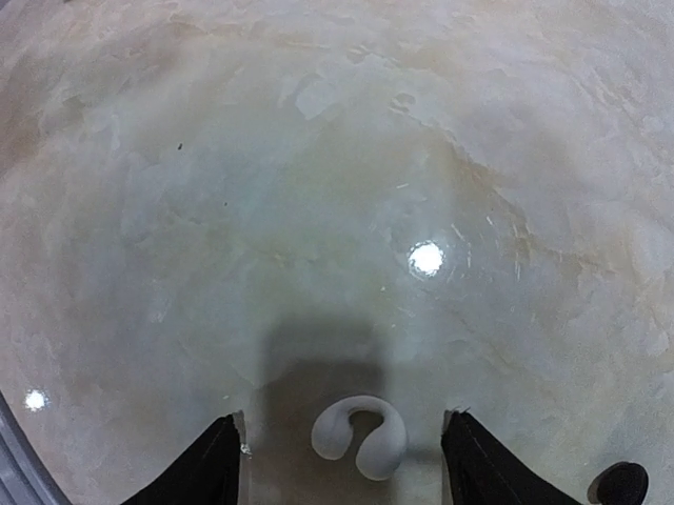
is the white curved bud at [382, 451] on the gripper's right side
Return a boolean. true
